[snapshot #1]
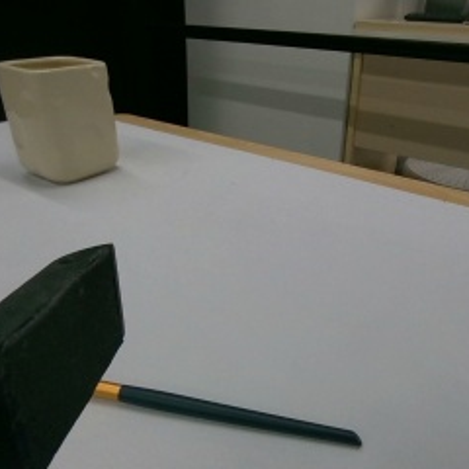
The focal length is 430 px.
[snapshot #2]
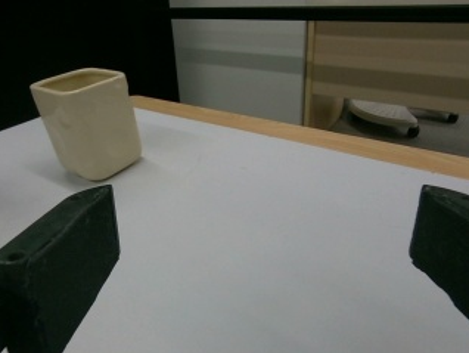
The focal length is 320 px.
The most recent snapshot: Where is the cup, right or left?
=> Left
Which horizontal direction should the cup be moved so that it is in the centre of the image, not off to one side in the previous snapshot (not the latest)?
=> Right
